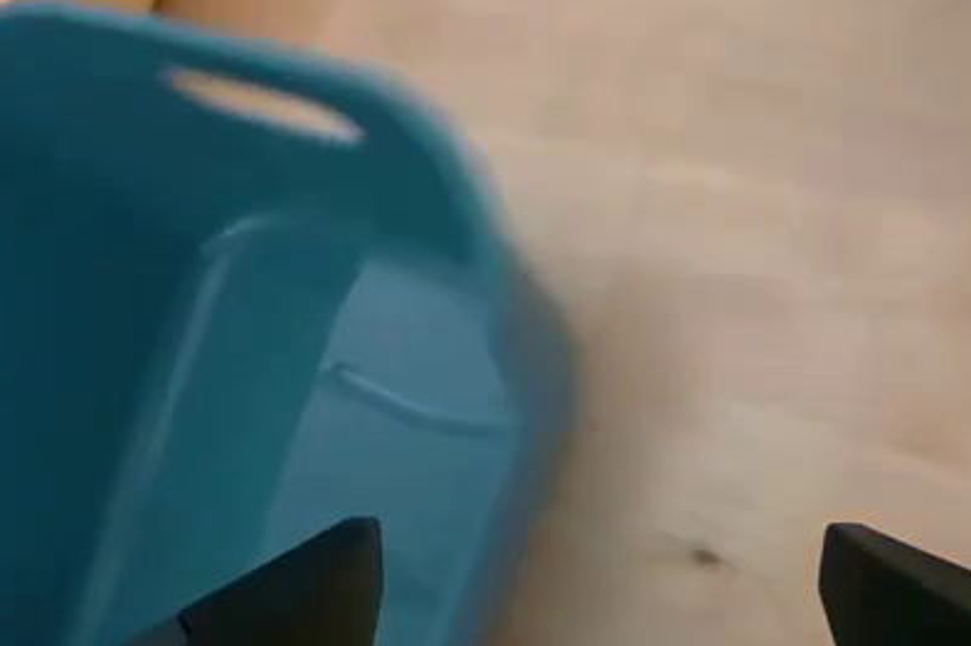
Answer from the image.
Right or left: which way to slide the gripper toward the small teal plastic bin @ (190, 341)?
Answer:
Left.
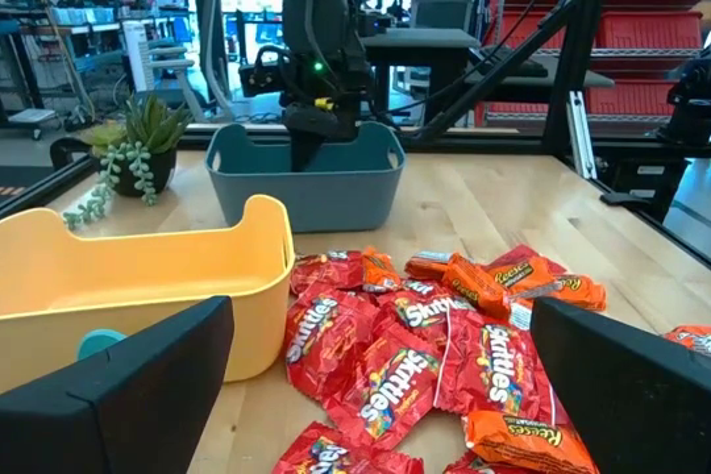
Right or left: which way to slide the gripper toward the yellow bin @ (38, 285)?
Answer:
Left.
